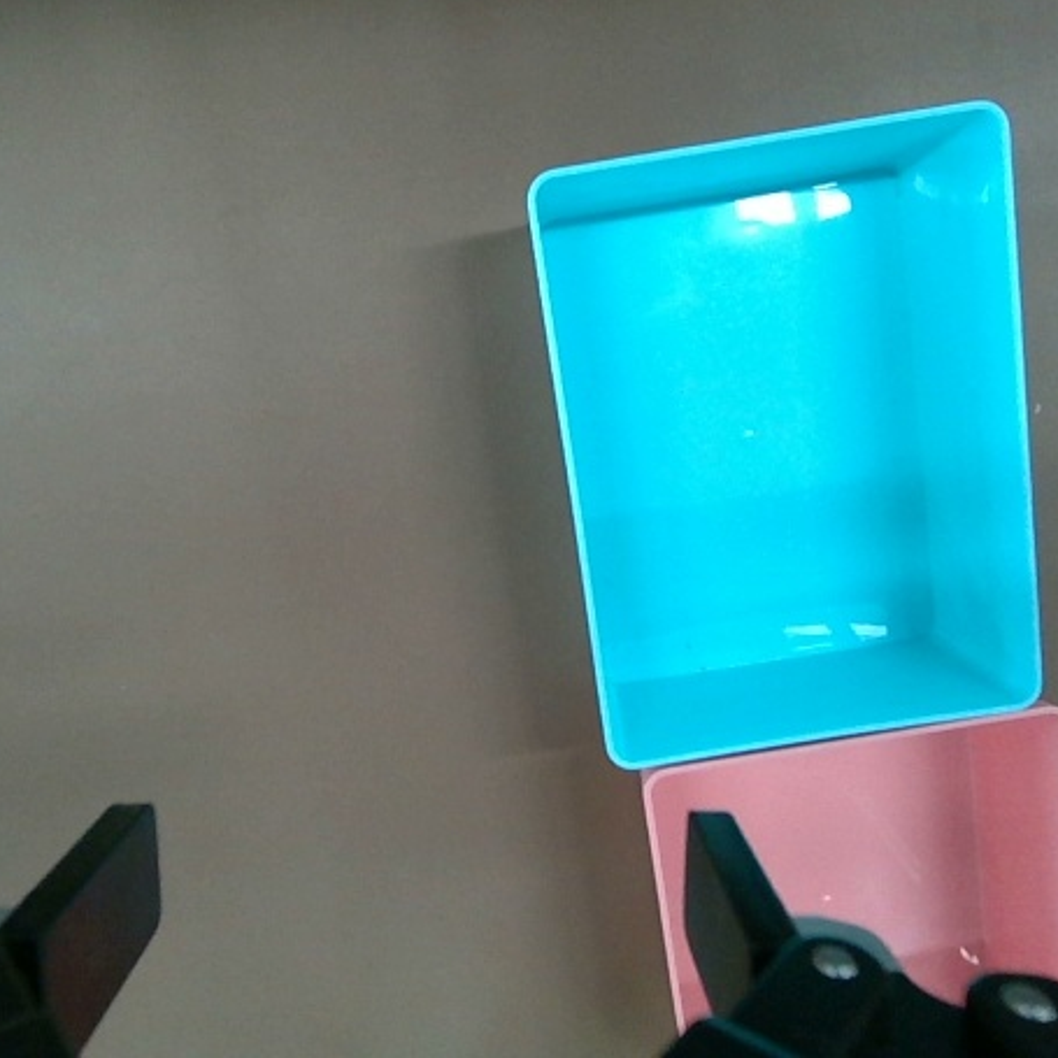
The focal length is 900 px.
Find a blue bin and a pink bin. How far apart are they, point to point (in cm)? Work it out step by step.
Blue bin: at (787, 312), depth ≈ 55.6 cm
Pink bin: at (935, 838), depth ≈ 60.2 cm
Difference across the image ≈ 36.4 cm
Depth difference = 60.2 - 55.6 = 4.6 cm
Distance = sqrt(difference across the image^2 + depth difference^2) = sqrt(36.4^2 + 4.6^2) = 36.7 cm
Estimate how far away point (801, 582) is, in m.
0.58
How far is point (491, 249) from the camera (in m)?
0.55
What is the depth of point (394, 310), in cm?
55.5
